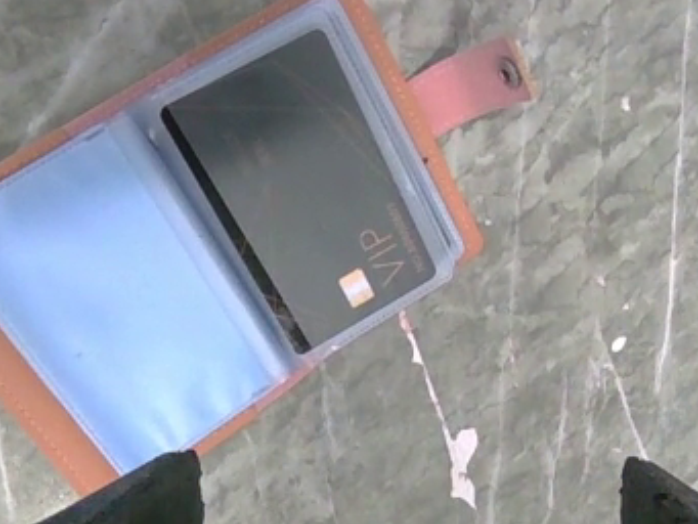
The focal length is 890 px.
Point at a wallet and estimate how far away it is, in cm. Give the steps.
Location: (142, 273)
Opposite edges: (152, 74), (319, 363)
Apparent size = sqrt((319 - 152)**2 + (363 - 74)**2) = 334 px
Real size ~ 10.0 cm
Distance = focal length * real size / apparent size = 890 * 10.0 / 334 = 26.6 cm
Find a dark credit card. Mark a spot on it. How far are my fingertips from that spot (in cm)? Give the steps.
Where the fingertips would meet: pixel (407, 474), depth ~ 14.9 cm
Dark credit card: pixel (275, 138), depth ~ 26.2 cm
Ahead = object depth - fingertip depth = 26.2 - 14.9 = 11.3 cm
Right of the fingertips ~ -4.4 cm
Down from the fingertips ~ -8.6 cm
Straight-line distance = sqrt(ahead**2 + right**2 + down**2) = sqrt(11.3**2 + (-4.4)**2 + (-8.6)**2) = 14.9 cm
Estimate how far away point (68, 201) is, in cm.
24.4
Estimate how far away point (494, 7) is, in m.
0.305
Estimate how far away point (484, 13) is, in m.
0.304
